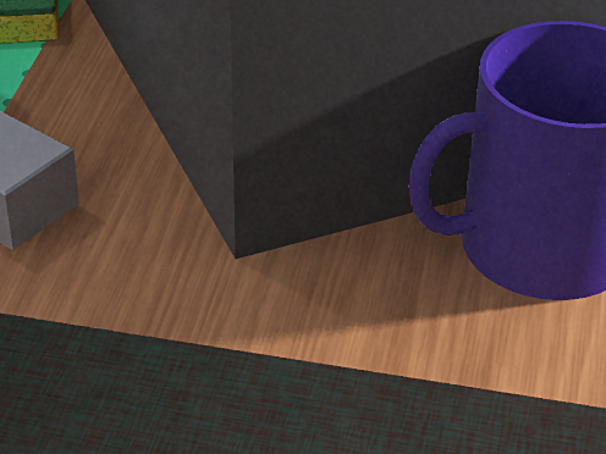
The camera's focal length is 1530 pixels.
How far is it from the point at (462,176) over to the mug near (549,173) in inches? Around 4.1in, point to point.
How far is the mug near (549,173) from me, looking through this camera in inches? Depth: 28.8in.
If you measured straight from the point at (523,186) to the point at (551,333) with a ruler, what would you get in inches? I'd say 3.1in.
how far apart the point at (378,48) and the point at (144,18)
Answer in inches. Around 6.6in.
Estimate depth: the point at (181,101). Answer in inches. Close to 32.6in.
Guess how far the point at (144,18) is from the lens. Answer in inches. The camera is 33.8in from the point at (144,18).
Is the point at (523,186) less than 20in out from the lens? No.
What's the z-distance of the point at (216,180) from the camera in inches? Around 31.5in.
